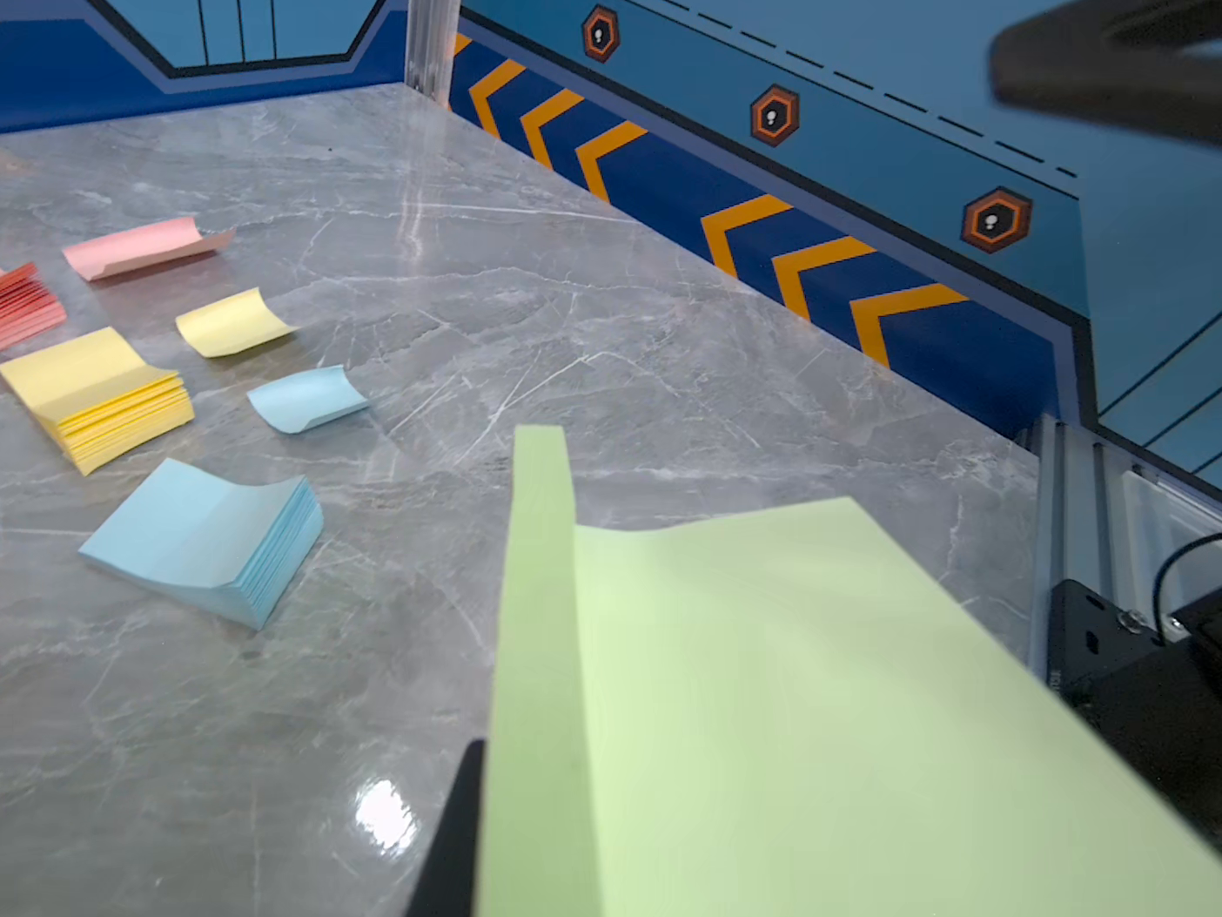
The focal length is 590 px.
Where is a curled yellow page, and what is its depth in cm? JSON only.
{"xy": [226, 327], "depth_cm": 34.0}
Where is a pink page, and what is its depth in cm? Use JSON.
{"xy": [169, 240], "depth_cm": 36.9}
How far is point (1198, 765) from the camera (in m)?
0.241
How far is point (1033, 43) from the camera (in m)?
0.098
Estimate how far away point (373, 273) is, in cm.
41.3
